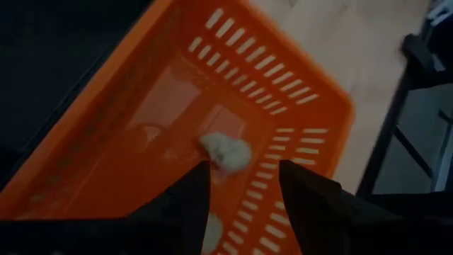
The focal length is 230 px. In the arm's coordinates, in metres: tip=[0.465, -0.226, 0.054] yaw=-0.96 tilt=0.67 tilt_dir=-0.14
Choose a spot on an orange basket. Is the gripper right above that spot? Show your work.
Orange basket: pixel (311, 106)
Where the gripper would land: (215, 167)
Error right in the picture ≈ 0.051 m
Error up in the picture ≈ 0.038 m
Picture right, in the arm's axes = (cos(yaw), sin(yaw)) = (cos(-0.96), sin(-0.96)) = (0.574, -0.819)
Picture up, in the arm's axes = (-sin(yaw), cos(yaw)) = (0.819, 0.574)
Move = error right × picture right + error up × picture up = 0.051 × (0.574, -0.819) + 0.038 × (0.819, 0.574) = (0.060, -0.020) m
Goal = tip + move = (0.465, -0.226) + (0.060, -0.020) = (0.525, -0.246) m
Length of the move = √(0.060² + (-0.020)²) = 0.063 m
Lined up (within 0.02 m)? 0.063 ≥ 0.02, so no
